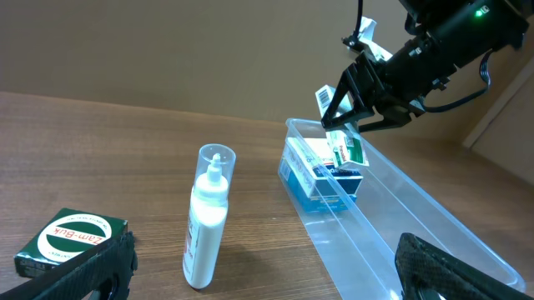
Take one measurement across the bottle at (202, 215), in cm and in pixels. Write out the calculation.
Real size ≈ 3.0 cm
Endpoints: (189, 213), (225, 219)
Size in pixels = √((225 − 189)² + (219 − 213)²) = 36 px
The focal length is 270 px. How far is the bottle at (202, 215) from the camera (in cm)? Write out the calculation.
Distance = focal length × real size ÷ size in pixels = 270 × 3.0 ÷ 36 = 22.5 cm
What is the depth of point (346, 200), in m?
0.274
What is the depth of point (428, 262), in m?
0.077
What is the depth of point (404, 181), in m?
0.370
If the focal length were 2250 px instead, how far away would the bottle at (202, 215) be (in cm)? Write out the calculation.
Distance = focal length × real size ÷ size in pixels = 2250 × 3.0 ÷ 36 = 187.5 cm
